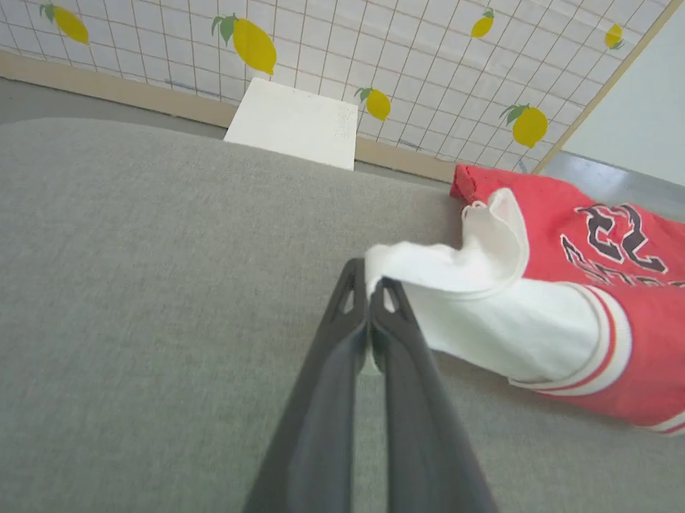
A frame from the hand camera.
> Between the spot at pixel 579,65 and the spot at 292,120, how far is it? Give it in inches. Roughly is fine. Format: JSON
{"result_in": 22}
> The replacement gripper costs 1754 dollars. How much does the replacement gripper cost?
1754 dollars
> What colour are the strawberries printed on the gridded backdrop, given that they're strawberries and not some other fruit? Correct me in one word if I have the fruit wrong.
Lemons
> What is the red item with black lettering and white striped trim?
It looks like a red sports jersey with white parts.
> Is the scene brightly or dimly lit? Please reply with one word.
Brightly
